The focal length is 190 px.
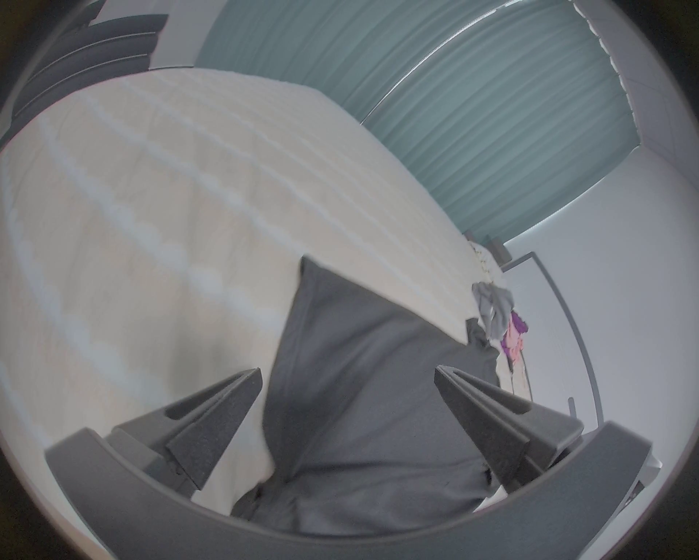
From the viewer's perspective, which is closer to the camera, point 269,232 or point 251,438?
point 251,438

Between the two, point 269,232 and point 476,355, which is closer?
point 269,232

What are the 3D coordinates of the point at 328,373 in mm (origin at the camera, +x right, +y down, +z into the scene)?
(-16, 71, 135)

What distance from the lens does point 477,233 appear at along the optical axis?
1625mm

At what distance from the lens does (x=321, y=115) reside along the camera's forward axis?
482 mm

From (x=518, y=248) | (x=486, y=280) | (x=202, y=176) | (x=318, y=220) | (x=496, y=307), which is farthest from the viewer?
(x=518, y=248)

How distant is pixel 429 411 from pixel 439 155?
160.8cm

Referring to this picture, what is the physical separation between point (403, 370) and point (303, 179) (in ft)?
0.884

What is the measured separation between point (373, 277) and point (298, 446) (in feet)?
0.619

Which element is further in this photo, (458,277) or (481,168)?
(481,168)

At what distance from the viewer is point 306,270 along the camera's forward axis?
167mm

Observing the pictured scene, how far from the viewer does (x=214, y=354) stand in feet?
0.316

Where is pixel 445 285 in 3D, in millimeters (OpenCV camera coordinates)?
(228, 13, 417)

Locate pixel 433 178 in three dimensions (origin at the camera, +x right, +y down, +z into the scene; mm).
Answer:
(677, -820, 1336)

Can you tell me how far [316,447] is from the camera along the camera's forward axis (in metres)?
0.101

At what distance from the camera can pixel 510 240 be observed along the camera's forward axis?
1.541 metres

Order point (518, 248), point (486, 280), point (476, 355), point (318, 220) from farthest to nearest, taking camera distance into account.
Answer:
point (518, 248)
point (486, 280)
point (476, 355)
point (318, 220)

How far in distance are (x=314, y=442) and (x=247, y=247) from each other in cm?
15.4

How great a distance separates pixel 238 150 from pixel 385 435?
34.0 cm

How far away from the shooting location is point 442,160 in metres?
1.217

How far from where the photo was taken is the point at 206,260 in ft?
0.379

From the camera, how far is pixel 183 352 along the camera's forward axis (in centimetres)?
8.4

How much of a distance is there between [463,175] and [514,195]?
1.769 feet
